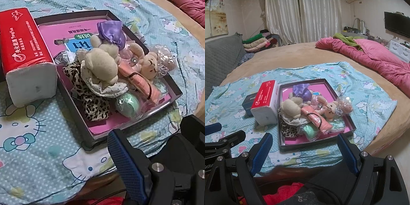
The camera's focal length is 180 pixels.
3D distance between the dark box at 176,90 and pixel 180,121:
64 millimeters.
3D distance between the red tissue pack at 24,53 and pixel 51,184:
195 millimeters.
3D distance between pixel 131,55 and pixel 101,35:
80 millimeters.
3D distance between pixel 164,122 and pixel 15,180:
283 millimeters.
